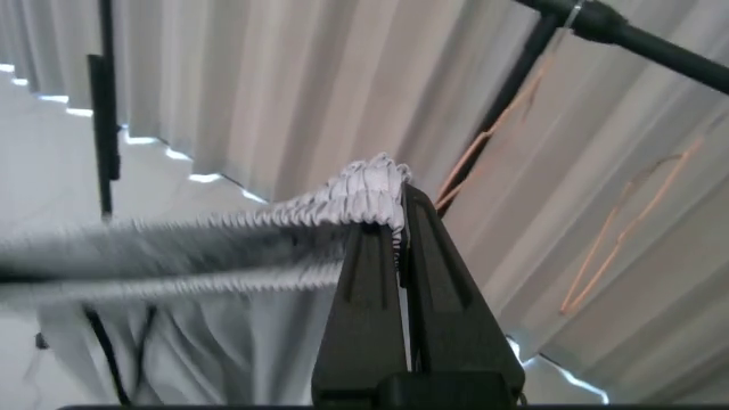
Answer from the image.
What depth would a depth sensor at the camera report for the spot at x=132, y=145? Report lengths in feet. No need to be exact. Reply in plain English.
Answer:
From where the picture was taken, the spot at x=132, y=145 is about 6 feet away.
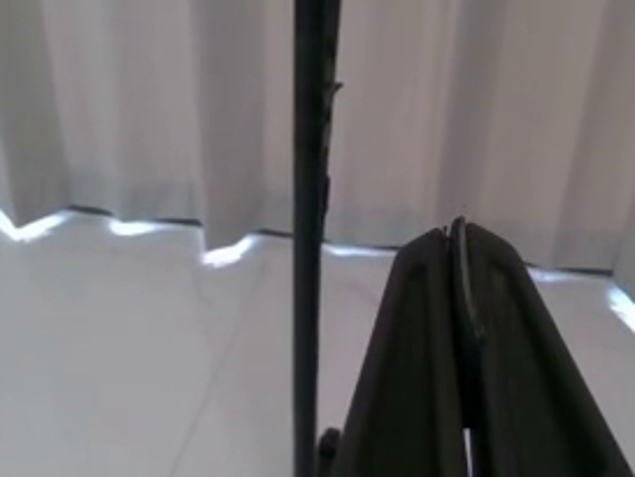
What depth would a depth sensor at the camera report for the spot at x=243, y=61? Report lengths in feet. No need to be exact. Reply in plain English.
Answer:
From where the picture was taken, the spot at x=243, y=61 is about 4 feet away.
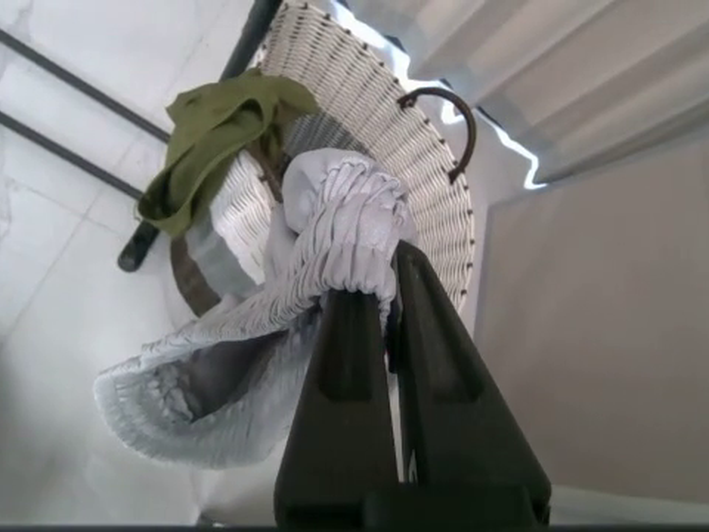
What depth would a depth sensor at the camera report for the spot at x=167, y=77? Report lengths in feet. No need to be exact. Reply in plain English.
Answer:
From where the picture was taken, the spot at x=167, y=77 is about 3 feet away.
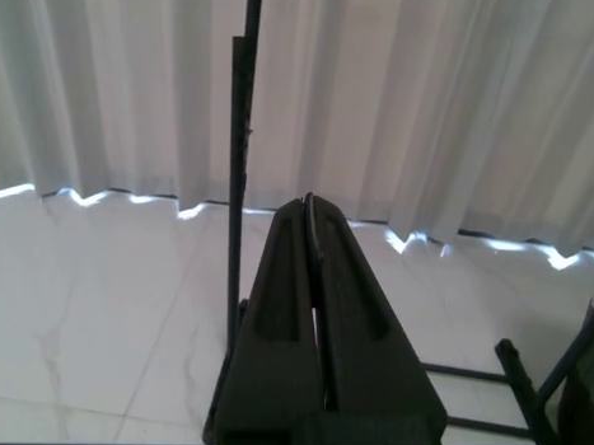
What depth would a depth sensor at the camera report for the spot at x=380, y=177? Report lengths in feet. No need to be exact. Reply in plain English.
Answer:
From where the picture was taken, the spot at x=380, y=177 is about 5 feet away.
